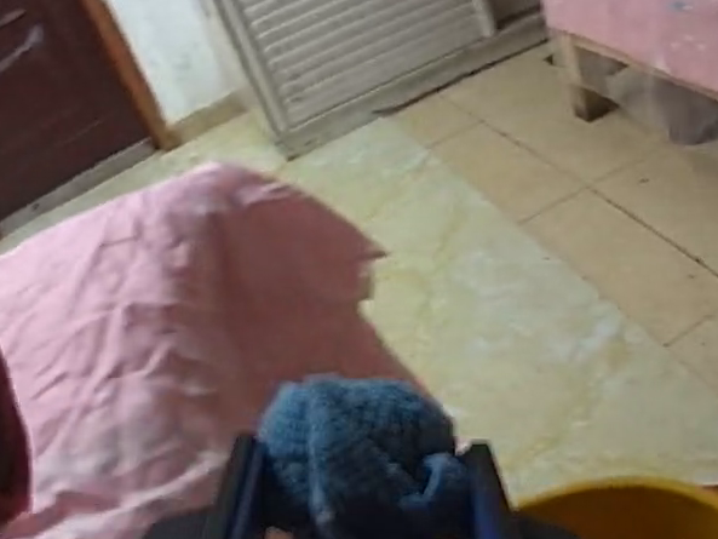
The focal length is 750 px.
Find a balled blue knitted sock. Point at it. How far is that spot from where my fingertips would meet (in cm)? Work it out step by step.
Where the fingertips would meet: pixel (365, 494), depth ≈ 12.9 cm
Balled blue knitted sock: pixel (360, 470), depth ≈ 10.4 cm
Ahead = object depth - fingertip depth = 10.4 - 12.9 = -2.5 cm
Right of the fingertips ≈ -0.1 cm
Down from the fingertips ≈ -1.1 cm
Total distance = sqrt(ahead^2 + right^2 + down^2) = sqrt((-2.5)^2 + (-0.1)^2 + (-1.1)^2) = 2.7 cm
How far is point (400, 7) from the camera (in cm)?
209.0
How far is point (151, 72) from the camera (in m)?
2.52
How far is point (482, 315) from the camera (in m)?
1.39
